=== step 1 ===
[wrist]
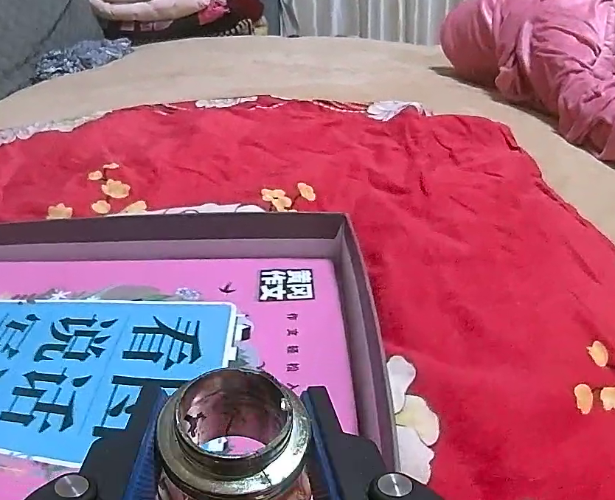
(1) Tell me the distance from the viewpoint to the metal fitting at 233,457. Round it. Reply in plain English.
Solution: From where the picture was taken, the metal fitting at 233,457 is about 3 in away.
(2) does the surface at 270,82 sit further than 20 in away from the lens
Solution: Yes
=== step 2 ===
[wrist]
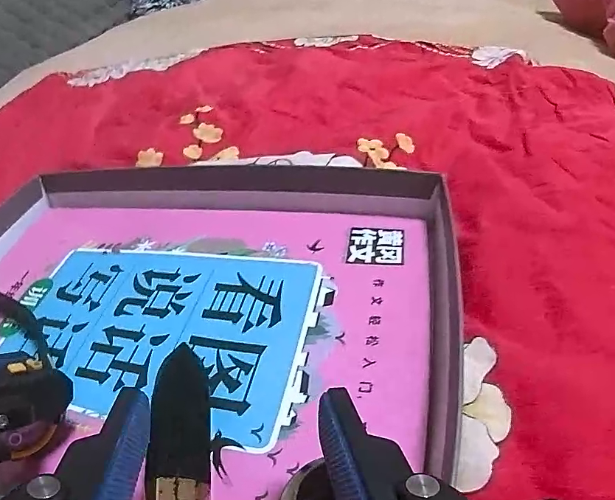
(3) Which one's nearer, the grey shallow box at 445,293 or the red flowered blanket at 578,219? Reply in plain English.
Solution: Looking at the grey shallow box at 445,293 and the red flowered blanket at 578,219, what sits nearer the lens is the grey shallow box.
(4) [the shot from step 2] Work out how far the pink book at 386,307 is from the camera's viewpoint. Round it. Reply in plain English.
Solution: The distance between the lens and the pink book at 386,307 is 9 in.
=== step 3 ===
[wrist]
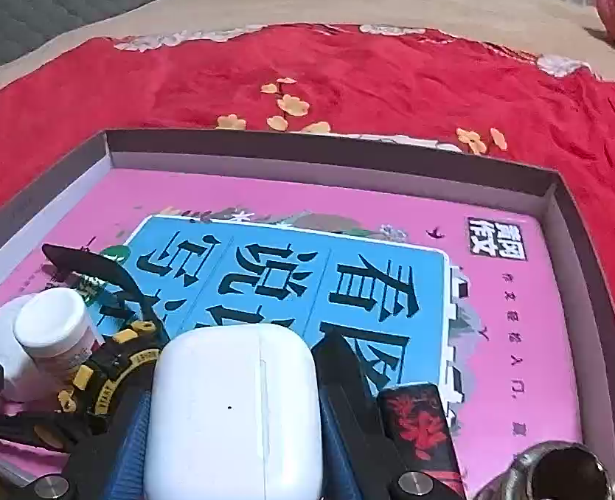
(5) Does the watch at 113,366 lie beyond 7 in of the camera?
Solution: No
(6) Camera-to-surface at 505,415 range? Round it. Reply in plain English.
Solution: The camera depth at the surface at 505,415 is 6 in.
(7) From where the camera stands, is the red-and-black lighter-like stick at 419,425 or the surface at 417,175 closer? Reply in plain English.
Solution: The nearer to the camera, of the red-and-black lighter-like stick at 419,425 and the surface at 417,175, is the red-and-black lighter-like stick at 419,425.
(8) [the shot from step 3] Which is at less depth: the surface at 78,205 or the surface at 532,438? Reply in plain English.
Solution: For the surface at 78,205 versus the surface at 532,438, closer to the camera is the surface at 532,438.
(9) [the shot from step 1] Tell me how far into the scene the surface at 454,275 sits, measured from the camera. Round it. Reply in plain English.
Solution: From where the picture was taken, the surface at 454,275 is about 11 in away.
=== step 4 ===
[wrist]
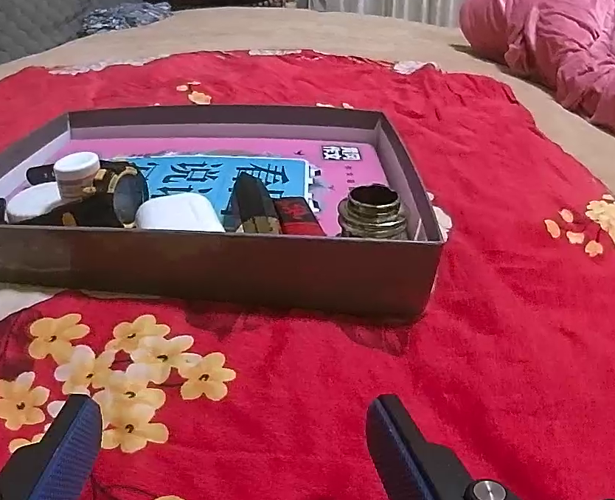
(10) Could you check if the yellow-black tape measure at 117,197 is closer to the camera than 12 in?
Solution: Yes
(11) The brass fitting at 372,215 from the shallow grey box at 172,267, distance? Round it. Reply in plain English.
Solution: As the crow flies, the brass fitting at 372,215 to the shallow grey box at 172,267 is 4 in.
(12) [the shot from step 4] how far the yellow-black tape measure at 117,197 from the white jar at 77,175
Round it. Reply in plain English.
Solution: distance from the yellow-black tape measure at 117,197 to the white jar at 77,175 is roughly 1 in
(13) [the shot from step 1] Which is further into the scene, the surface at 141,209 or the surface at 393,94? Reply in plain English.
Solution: Of the pair the surface at 141,209 and the surface at 393,94, the one farther out is the surface at 393,94.
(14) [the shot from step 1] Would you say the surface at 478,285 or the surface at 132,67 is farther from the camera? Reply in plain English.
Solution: Ranking the surface at 478,285 and the surface at 132,67 by depth, the farther comes out as the surface at 132,67.
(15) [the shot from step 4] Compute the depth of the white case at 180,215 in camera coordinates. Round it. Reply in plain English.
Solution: The depth of the white case at 180,215 is 9 in.
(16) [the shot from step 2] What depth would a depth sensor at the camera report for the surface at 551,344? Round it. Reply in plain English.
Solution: The distance between the lens and the surface at 551,344 is 8 in.
